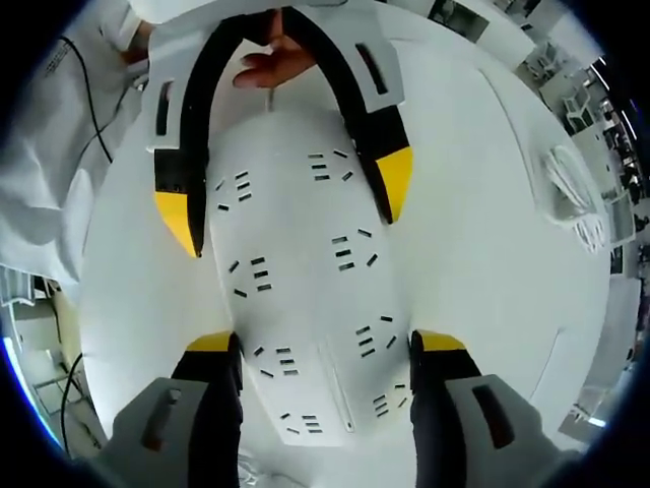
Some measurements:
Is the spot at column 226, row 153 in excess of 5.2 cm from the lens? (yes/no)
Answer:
Yes.
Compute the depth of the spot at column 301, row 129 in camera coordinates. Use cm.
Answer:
Approximately 11.4 cm.
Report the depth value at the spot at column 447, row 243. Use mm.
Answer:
The depth is 134 mm.
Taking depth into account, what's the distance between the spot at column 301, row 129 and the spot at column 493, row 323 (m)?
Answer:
My estimate is 0.206 m.
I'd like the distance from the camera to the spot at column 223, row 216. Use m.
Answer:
Maybe 0.107 m.
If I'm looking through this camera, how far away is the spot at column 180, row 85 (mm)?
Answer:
58 mm.
